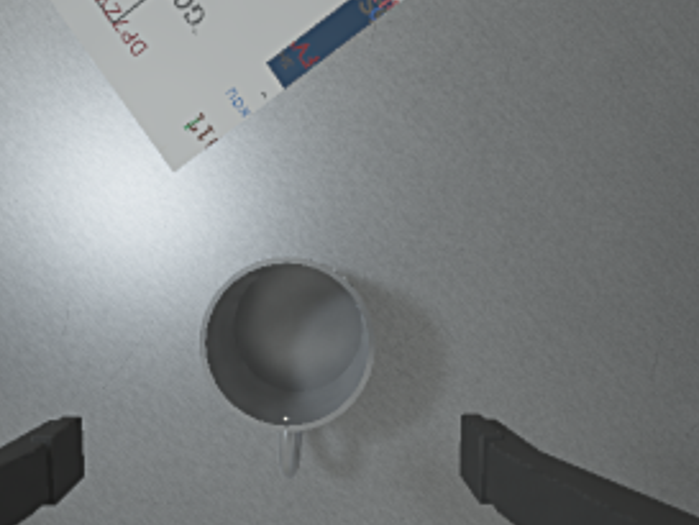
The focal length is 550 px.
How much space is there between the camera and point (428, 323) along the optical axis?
353 mm

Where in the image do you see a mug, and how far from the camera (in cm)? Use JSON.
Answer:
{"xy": [288, 349], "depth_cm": 34.7}

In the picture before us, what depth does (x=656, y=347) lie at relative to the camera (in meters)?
0.356

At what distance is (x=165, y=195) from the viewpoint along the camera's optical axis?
350 millimetres

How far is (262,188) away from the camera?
1.153 ft

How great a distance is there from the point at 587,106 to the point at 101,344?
1.110ft

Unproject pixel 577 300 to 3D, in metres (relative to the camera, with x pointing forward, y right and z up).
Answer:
(0.355, 0.140, -0.026)

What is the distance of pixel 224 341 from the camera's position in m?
0.313

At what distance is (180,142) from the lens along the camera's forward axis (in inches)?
13.79

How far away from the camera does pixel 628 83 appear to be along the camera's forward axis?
14.08 inches

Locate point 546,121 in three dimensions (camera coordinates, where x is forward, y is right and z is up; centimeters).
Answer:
(35.6, 11.8, 8.3)

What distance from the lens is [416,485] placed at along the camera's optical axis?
13.84 inches
